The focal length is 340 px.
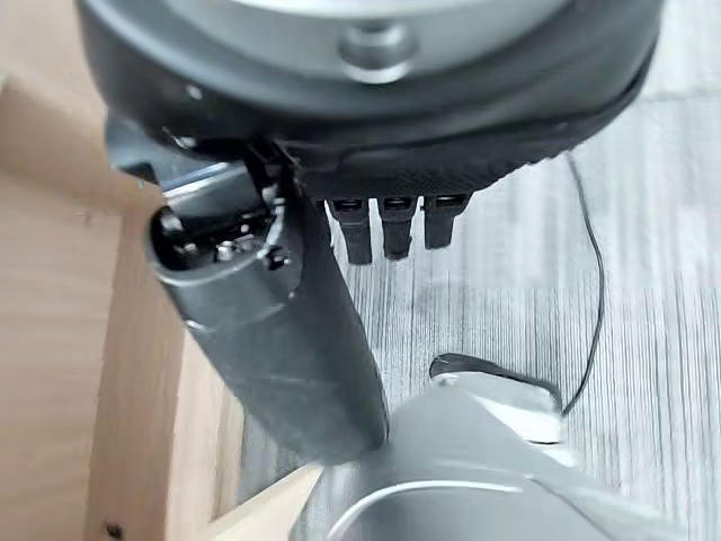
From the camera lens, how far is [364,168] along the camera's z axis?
6.4 centimetres

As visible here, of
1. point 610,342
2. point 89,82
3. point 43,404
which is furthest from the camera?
point 43,404

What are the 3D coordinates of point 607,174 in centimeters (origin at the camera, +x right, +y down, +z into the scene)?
(35.9, -15.7, 49.5)

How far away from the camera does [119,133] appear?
0.058 m

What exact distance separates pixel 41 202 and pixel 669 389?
95.7 centimetres

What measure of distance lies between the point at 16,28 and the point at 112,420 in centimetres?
60.7

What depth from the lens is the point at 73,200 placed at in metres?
0.581

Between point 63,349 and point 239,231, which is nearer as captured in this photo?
point 239,231

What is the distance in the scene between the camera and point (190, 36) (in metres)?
0.041

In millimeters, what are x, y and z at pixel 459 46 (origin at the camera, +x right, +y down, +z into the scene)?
(12, -29, 43)

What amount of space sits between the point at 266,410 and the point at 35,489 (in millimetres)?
768

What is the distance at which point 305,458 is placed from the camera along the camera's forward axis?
0.106 metres

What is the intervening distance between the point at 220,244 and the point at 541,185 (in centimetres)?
57.2

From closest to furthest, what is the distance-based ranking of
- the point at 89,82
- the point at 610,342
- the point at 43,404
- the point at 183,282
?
the point at 183,282
the point at 89,82
the point at 610,342
the point at 43,404

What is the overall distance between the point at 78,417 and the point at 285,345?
773 millimetres

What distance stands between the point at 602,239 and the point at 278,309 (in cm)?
55.9

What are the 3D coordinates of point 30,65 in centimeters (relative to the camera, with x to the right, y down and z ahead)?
(-32.7, -21.5, 33.2)

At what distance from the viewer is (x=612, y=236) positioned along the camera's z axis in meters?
0.483

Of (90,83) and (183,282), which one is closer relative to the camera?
(183,282)

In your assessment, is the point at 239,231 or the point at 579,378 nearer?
the point at 239,231

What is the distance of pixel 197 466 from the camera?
56.0 centimetres

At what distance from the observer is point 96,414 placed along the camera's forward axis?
64.5 centimetres

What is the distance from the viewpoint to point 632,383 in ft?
1.489
